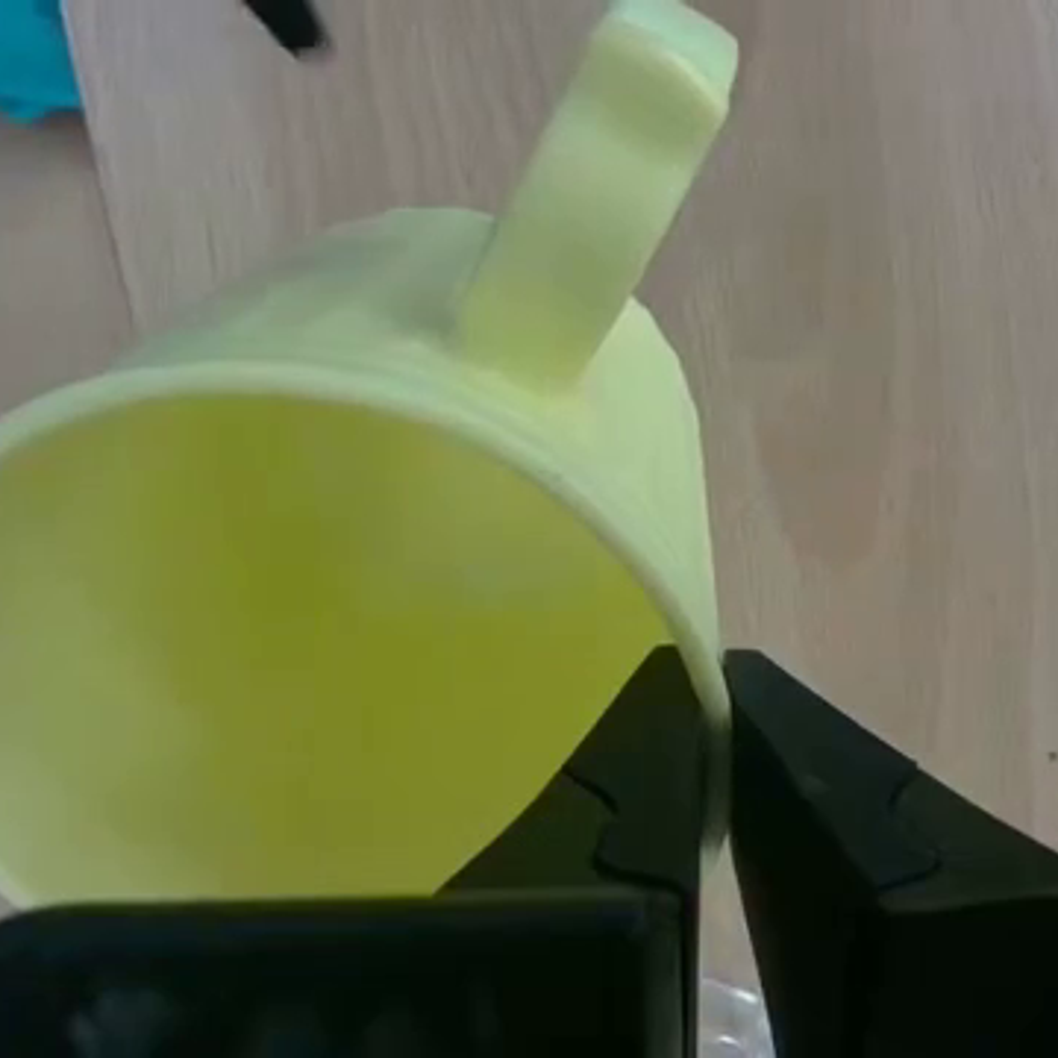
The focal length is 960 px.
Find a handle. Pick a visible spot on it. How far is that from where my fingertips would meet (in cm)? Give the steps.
Where the fingertips would meet: at (731, 691), depth ≈ 10.9 cm
Handle: at (589, 216), depth ≈ 8.3 cm
Ahead = object depth − fingertip depth = 8.3 − 10.9 = -2.6 cm
Right of the fingertips ≈ -1.5 cm
Down from the fingertips ≈ -4.6 cm
Distance = √(ahead² + right² + down²) = √((-2.6)² + (-1.5)² + (-4.6)²) = 5.5 cm
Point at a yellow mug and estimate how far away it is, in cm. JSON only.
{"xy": [286, 583], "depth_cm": 13.9}
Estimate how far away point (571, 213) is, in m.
0.08
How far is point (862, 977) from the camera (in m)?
0.06
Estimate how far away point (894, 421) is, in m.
0.19
